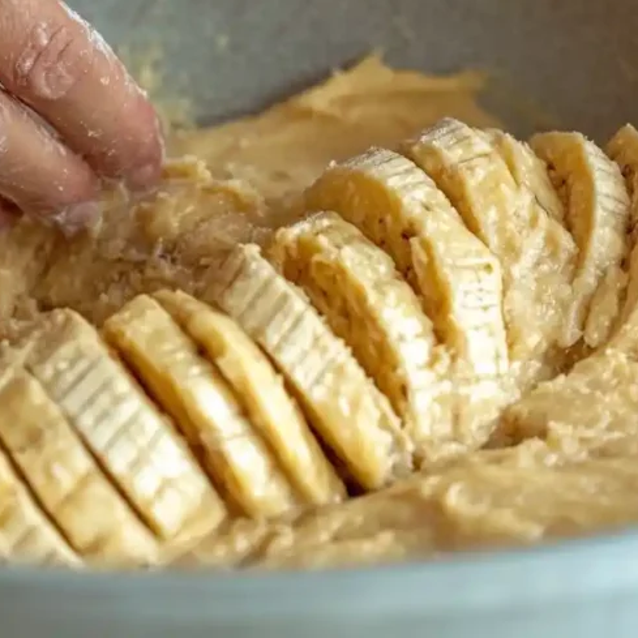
What is the depth value of the row of banana slices at (330, 352)?
Estimated at 336mm.
How far back from the lens is the banana slice at (313, 367)?
I'd say 334mm.
So how far away from us is point (141, 266) in this picture?
Maybe 391mm.
